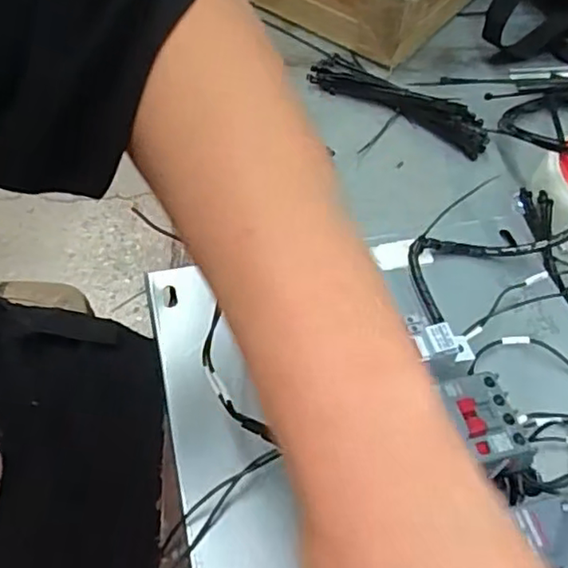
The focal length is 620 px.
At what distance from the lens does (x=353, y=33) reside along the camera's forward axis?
0.645 metres

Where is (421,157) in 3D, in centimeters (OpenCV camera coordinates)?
(13.1, -12.3, 57.9)

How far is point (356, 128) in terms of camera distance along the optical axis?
59.4 centimetres

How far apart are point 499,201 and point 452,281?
9.9 cm

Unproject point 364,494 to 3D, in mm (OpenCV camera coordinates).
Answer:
(23, 60, 190)

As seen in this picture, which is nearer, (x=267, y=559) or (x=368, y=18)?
(x=267, y=559)

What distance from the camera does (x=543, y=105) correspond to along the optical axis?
0.625m

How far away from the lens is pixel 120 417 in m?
0.448

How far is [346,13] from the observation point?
0.635m

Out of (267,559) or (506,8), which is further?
(506,8)

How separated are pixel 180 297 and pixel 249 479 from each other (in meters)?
0.143

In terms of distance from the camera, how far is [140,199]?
1306 mm

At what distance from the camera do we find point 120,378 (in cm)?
47.3

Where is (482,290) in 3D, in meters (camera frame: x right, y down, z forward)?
(0.161, 0.003, 0.507)

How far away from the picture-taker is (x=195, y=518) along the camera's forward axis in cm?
37.5

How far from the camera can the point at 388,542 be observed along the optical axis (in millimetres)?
189

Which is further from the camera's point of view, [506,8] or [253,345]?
[506,8]

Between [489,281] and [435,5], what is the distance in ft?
1.119

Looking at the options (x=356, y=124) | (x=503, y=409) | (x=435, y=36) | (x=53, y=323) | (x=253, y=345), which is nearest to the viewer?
(x=253, y=345)

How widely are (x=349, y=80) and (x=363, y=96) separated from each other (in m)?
0.022

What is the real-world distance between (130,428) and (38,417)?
0.062 meters

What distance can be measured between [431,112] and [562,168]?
134mm

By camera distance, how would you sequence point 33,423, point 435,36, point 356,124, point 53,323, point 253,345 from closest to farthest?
point 253,345, point 33,423, point 53,323, point 356,124, point 435,36
